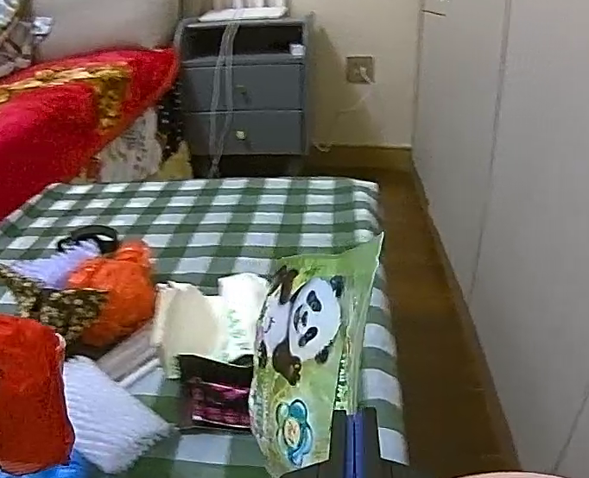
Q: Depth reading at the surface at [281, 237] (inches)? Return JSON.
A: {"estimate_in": 22.6}
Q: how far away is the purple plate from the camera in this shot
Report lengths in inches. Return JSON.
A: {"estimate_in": null}
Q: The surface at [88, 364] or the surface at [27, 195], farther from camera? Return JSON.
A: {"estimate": "surface at [27, 195]"}
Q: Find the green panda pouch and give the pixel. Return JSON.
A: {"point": [310, 355]}
